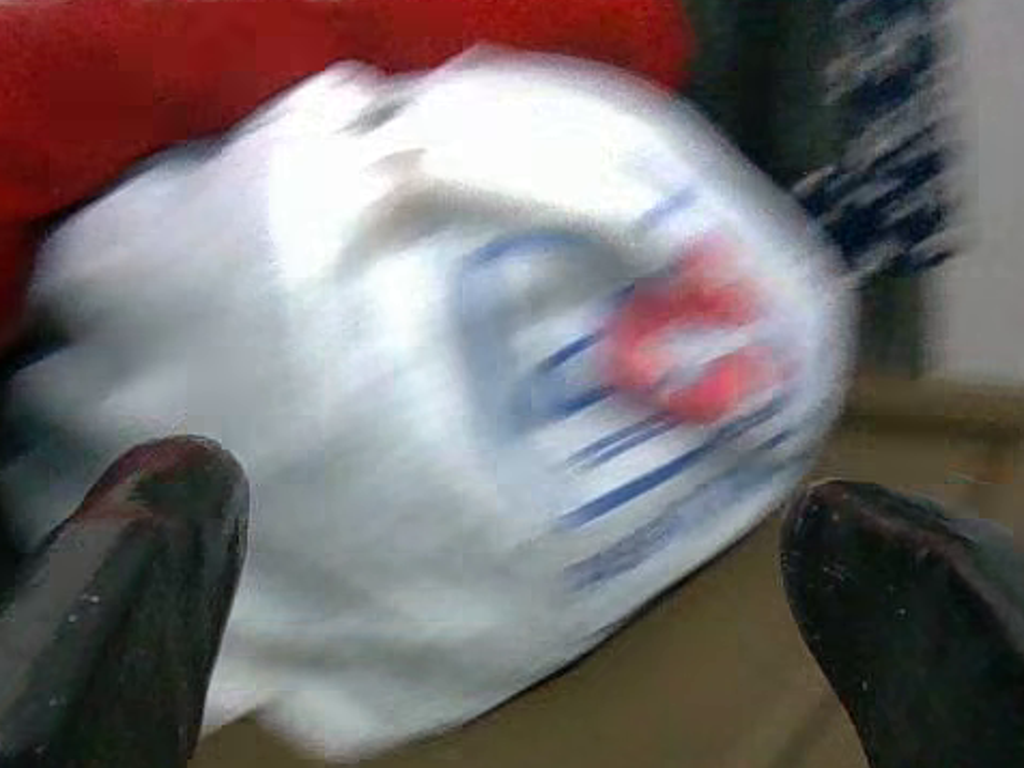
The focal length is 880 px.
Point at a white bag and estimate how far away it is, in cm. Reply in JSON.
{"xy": [513, 343], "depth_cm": 28.5}
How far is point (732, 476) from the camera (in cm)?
31.7
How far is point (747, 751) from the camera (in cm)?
25.5
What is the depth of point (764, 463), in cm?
32.4
